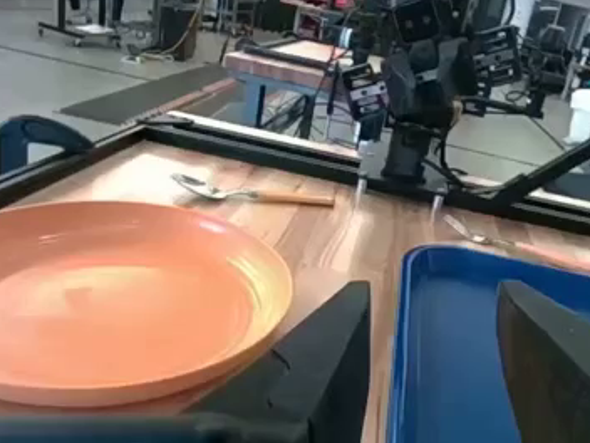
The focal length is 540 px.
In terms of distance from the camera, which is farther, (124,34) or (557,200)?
(124,34)

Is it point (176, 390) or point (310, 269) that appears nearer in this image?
point (176, 390)

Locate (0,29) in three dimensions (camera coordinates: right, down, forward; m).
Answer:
(-2.705, -1.800, 5.569)

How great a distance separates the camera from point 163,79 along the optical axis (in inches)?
194.21

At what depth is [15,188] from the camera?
1.881ft

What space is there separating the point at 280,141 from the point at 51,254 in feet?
1.475

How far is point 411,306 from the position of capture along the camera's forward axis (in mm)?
455

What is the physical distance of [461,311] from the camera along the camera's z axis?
0.484 metres

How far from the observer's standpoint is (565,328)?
77 millimetres

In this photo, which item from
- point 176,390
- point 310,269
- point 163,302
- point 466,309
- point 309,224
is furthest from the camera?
point 309,224

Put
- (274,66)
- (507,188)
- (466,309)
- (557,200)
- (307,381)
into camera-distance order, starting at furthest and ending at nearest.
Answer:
(274,66), (557,200), (507,188), (466,309), (307,381)

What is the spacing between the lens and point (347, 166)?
784mm

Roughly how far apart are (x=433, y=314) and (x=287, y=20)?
4.981m

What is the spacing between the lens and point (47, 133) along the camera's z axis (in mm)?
659

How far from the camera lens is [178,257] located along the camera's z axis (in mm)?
506

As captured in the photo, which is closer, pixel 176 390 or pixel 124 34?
pixel 176 390

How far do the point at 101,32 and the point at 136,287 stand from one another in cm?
570.2

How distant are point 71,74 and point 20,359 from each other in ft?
15.726

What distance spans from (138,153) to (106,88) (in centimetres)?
404.4

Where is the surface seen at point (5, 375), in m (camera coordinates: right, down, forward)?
(-0.167, 0.090, 0.353)

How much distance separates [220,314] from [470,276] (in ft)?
0.865

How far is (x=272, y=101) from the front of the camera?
7.669 feet

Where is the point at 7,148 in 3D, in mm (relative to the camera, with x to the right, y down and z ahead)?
(-315, -82, 667)
